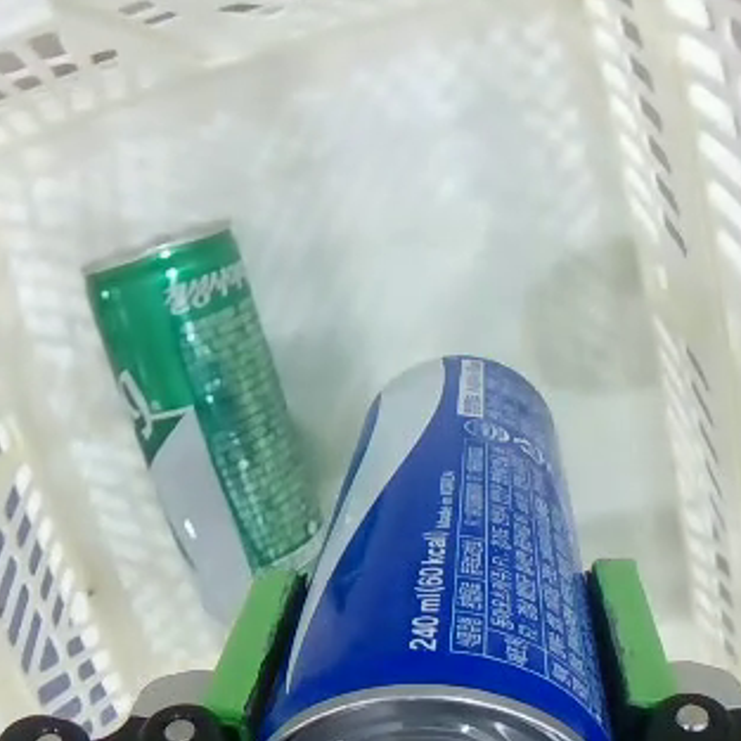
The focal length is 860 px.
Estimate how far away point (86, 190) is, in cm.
28.8
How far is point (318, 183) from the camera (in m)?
0.284
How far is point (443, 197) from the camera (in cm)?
28.4
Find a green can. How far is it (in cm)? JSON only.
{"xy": [176, 311], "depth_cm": 24.9}
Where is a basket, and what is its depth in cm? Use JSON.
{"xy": [597, 86], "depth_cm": 27.0}
